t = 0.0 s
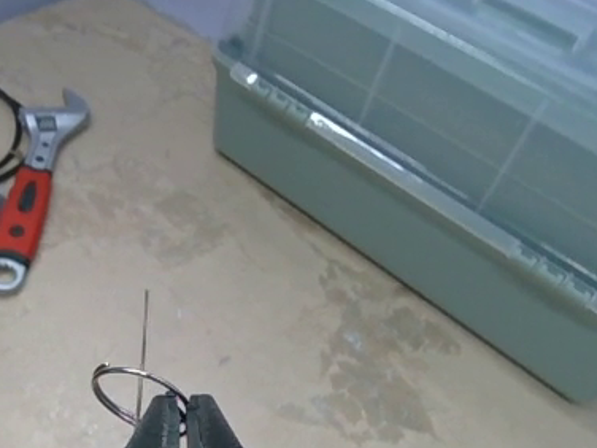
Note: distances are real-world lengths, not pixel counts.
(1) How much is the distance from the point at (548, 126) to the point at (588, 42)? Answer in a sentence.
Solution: Between the point at (548, 126) and the point at (588, 42), the distance is 9.5 centimeters.
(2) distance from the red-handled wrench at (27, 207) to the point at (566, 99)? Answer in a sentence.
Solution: The distance of the red-handled wrench at (27, 207) from the point at (566, 99) is about 40.1 centimeters.
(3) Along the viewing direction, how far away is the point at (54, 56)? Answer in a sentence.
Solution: The distance from the camera to the point at (54, 56) is 73.4 centimeters.
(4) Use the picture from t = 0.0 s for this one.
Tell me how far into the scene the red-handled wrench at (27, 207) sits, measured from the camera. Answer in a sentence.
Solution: From the lens, the red-handled wrench at (27, 207) is about 54.5 centimeters away.
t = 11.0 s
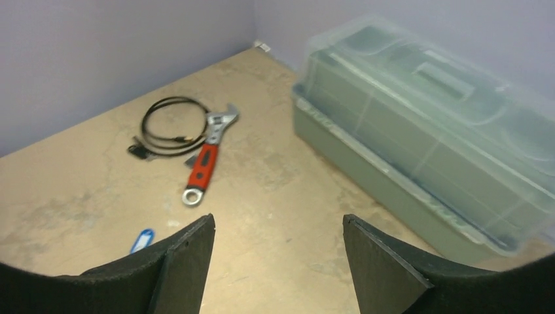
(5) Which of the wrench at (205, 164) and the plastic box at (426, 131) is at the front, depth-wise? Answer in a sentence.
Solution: Between the wrench at (205, 164) and the plastic box at (426, 131), the one more in the foreground is the plastic box.
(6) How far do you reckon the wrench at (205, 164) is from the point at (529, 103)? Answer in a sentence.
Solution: Measured point to point, the wrench at (205, 164) and the point at (529, 103) are 52.5 centimeters apart.
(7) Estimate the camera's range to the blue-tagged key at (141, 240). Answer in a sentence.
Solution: The picture puts the blue-tagged key at (141, 240) at a depth of 44.6 centimeters.
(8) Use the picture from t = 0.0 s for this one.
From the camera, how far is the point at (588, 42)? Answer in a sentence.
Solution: In camera coordinates, the point at (588, 42) has a depth of 52.6 centimeters.
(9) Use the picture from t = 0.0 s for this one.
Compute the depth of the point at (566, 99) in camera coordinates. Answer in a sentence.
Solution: Relative to the camera, the point at (566, 99) sits at a depth of 46.7 centimeters.
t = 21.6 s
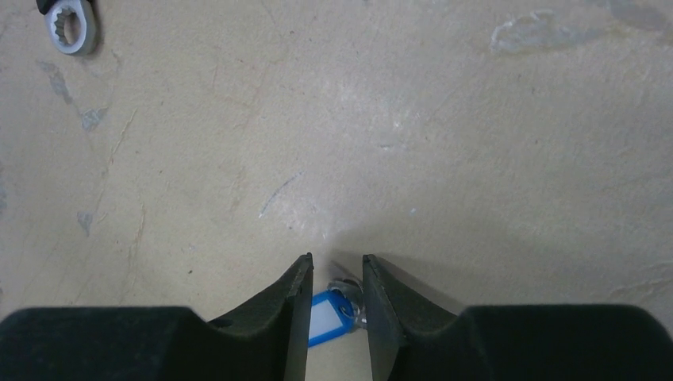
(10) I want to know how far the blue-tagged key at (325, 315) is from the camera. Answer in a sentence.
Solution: In camera coordinates, the blue-tagged key at (325, 315) has a depth of 15.8 centimeters.
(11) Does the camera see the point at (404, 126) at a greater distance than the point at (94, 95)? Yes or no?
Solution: No.
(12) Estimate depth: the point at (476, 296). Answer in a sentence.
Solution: The picture puts the point at (476, 296) at a depth of 13.8 centimeters.
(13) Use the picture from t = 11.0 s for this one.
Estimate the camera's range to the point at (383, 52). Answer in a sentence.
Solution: Along the camera's viewing axis, the point at (383, 52) is 45.1 centimeters out.
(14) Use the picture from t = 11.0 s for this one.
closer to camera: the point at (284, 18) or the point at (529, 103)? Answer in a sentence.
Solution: Looking at the point at (284, 18) and the point at (529, 103), the camera sits closer to the point at (529, 103).
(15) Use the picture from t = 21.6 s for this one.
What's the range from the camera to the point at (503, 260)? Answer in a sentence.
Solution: The estimated depth of the point at (503, 260) from the camera is 13.2 centimeters.
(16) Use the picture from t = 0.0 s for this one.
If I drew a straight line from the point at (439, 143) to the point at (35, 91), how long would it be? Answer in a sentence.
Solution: The point at (439, 143) and the point at (35, 91) sit about 40.9 centimeters from each other.
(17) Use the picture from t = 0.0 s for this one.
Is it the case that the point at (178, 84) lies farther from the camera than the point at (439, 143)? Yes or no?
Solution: Yes.
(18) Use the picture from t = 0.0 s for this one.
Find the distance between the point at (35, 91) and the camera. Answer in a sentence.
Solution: The point at (35, 91) appears at a camera distance of 68.3 centimeters.
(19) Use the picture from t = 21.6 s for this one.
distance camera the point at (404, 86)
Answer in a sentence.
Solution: The point at (404, 86) is at a depth of 13.8 centimeters.
